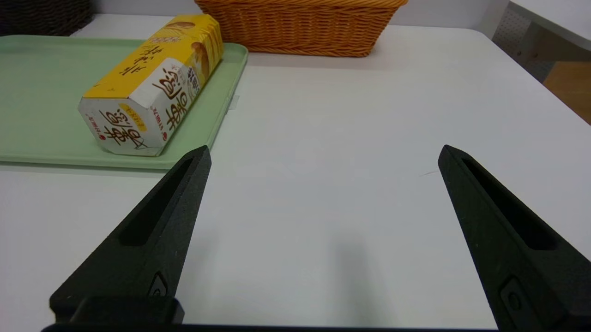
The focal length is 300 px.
How wide must the gripper open to fit around the long yellow carton? roughly 7.6 cm
What's the z-distance of the long yellow carton from the camera? roughly 25.5 cm
